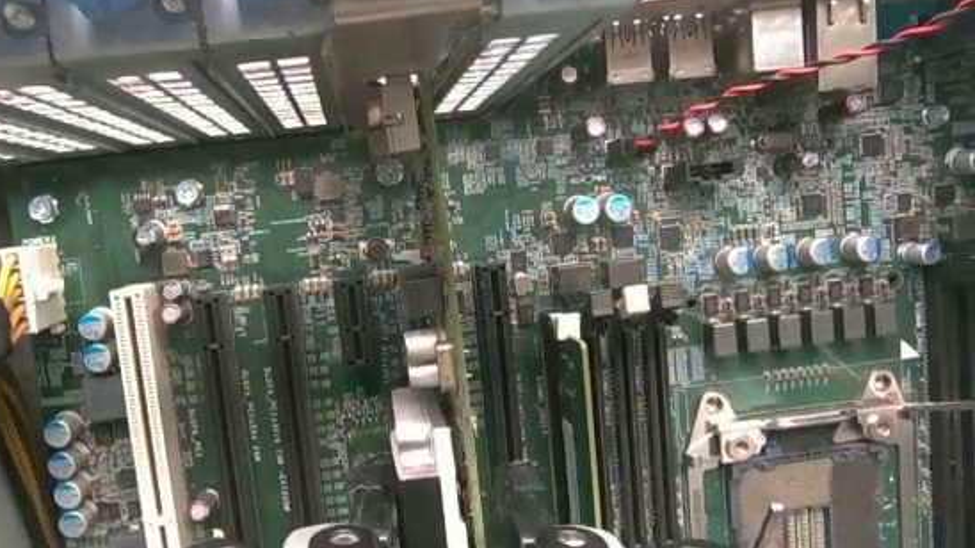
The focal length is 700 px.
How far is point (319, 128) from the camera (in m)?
0.197
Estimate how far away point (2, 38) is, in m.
0.094
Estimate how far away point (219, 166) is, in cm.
20.4
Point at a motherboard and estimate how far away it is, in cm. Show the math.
Location: (668, 338)
Edge pixels: (43, 399), (924, 326)
Apparent size = sqrt((924 - 43)^2 + (399 - 326)^2) = 884 px
Physical size ≈ 27.5 cm
Depth = focal length * physical size / apparent size = 700 * 27.5 / 884 = 21.8 cm
